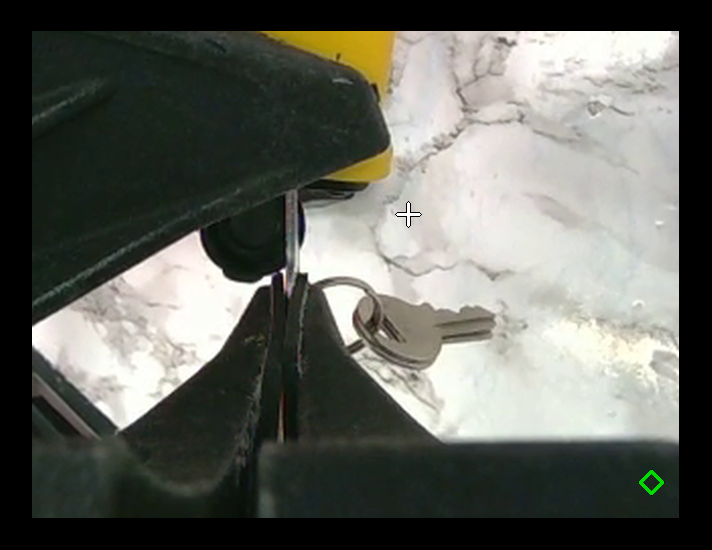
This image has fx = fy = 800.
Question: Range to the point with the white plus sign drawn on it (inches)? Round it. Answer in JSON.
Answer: {"value_in": 11}

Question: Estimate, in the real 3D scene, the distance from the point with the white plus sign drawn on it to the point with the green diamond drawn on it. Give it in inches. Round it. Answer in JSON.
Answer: {"value_in": 10}

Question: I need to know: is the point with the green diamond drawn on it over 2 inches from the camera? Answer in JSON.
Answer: {"value": false}

